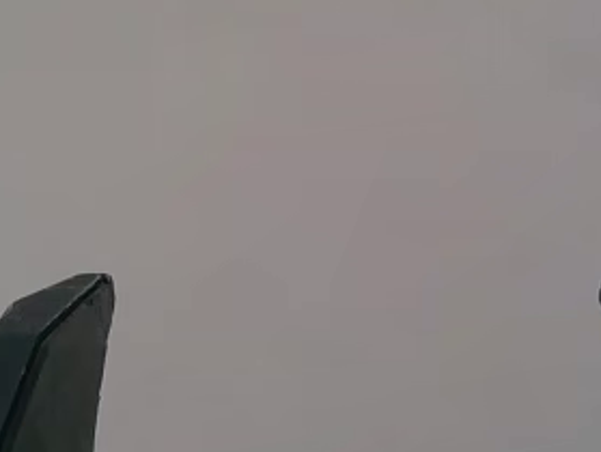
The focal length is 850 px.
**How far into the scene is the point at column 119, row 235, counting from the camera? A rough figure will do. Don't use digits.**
Twenty-seven centimetres.

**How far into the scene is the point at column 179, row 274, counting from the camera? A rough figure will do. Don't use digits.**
Twenty-six centimetres.

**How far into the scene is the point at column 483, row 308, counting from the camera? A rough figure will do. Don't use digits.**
Twenty-four centimetres.

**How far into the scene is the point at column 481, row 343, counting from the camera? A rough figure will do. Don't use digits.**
Twenty-two centimetres.

